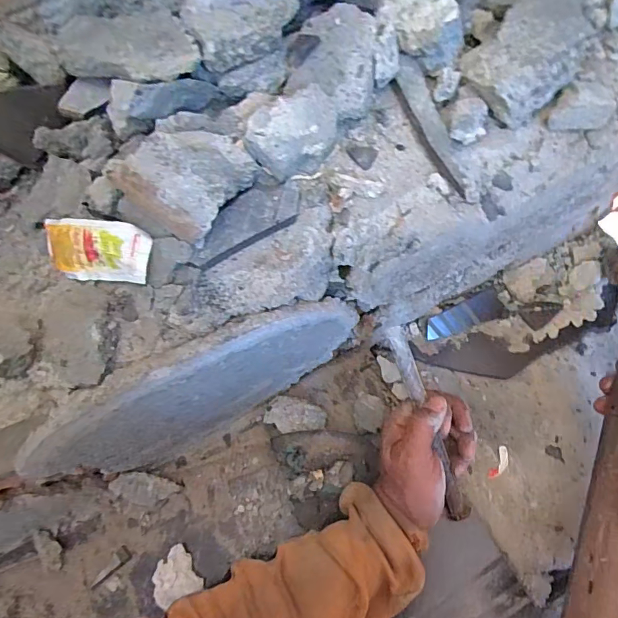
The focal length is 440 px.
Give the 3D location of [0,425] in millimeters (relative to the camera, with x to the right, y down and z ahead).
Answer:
(-179, 70, 274)

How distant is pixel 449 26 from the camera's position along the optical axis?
32.7 centimetres

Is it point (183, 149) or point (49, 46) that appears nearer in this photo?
point (183, 149)

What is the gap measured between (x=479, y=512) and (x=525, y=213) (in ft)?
0.866

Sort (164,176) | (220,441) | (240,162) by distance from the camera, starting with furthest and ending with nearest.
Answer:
(220,441), (240,162), (164,176)

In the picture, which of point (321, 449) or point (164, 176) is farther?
point (321, 449)

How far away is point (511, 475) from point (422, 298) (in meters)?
0.188

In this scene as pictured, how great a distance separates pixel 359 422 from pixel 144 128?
0.292 metres

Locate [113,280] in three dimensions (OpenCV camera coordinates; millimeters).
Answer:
(-123, -16, 302)

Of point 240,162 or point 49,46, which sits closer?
point 240,162

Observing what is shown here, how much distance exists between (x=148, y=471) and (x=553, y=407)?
0.395m

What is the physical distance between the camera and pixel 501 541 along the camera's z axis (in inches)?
14.37

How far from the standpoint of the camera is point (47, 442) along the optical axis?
284 mm

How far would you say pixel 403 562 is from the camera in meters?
0.315

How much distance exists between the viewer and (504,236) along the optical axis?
1.186ft

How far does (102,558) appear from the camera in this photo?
1.316ft

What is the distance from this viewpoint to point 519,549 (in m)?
0.361

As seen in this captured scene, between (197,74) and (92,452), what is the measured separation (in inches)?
11.18

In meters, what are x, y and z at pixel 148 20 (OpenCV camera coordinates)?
(-0.110, -0.202, 0.354)

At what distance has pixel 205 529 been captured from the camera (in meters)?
0.400

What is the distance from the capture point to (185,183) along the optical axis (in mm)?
285

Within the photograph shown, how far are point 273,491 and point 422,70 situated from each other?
37.1 centimetres

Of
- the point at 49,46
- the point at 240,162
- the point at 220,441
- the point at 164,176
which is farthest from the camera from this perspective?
the point at 220,441
